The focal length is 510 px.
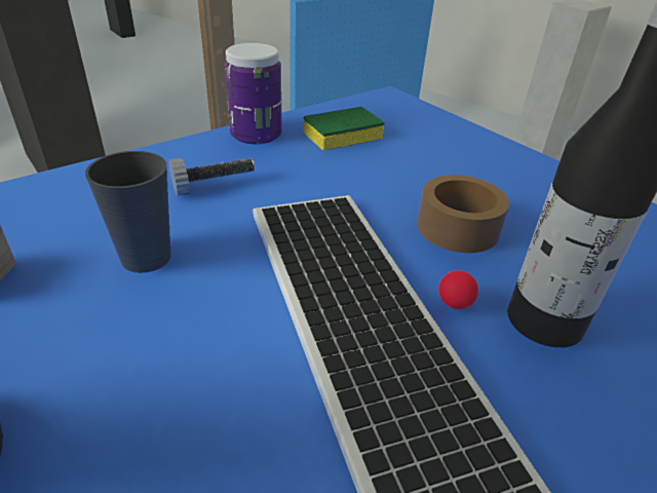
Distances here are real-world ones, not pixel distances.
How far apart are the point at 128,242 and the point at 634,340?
517mm

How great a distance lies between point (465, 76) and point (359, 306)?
2556mm

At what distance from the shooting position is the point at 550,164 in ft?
2.614

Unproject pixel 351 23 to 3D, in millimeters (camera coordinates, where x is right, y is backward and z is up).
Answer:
(86, -1878, 828)

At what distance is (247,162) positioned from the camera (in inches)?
27.37

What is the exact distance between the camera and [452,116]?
93.5 cm

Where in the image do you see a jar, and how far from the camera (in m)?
(254,92), 0.751 m

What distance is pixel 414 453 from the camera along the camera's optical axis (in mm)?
377

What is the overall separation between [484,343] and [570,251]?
12.1cm

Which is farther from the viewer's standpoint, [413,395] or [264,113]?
[264,113]

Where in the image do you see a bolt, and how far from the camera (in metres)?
(205,172), 0.674 metres

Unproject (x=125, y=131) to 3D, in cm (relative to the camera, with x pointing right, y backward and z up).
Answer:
(-92.8, -231.7, 52.4)

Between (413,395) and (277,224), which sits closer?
(413,395)

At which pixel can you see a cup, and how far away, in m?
(133, 206), 0.489 m

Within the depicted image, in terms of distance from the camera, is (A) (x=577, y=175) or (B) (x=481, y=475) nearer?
(B) (x=481, y=475)

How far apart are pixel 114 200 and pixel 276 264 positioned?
174 mm

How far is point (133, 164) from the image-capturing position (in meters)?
0.536

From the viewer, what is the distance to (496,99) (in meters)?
2.708

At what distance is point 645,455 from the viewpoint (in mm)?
401

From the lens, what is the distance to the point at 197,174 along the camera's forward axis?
670 millimetres
